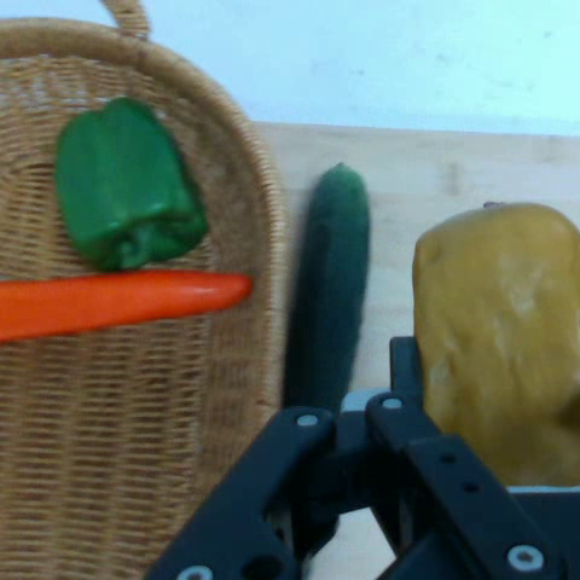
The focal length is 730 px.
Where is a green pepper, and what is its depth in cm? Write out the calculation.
Position in the image: (125, 185)
Endpoints: (102, 107), (149, 264)
Apparent size = √((149 − 102)² + (264 − 107)²) = 164 px
True size ≈ 8.6 cm
Depth = focal length × true size ÷ apparent size = 730 × 8.6 ÷ 164 = 38.3 cm
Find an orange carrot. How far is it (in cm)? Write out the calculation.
Position in the image: (115, 302)
Endpoints: (123, 273), (127, 324)
Apparent size = √((127 − 123)² + (324 − 273)²) = 51 px
True size ≈ 2.8 cm
Depth = focal length × true size ÷ apparent size = 730 × 2.8 ÷ 51 = 40.1 cm
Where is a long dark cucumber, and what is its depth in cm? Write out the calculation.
Position in the image: (329, 290)
Endpoints: (295, 283), (366, 292)
Apparent size = √((366 − 295)² + (292 − 283)²) = 72 px
True size ≈ 4.0 cm
Depth = focal length × true size ÷ apparent size = 730 × 4.0 ÷ 72 = 40.6 cm
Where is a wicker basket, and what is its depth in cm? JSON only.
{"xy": [183, 399], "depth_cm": 40.5}
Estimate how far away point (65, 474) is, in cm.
38.8
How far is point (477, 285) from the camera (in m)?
0.18
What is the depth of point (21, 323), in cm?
38.0
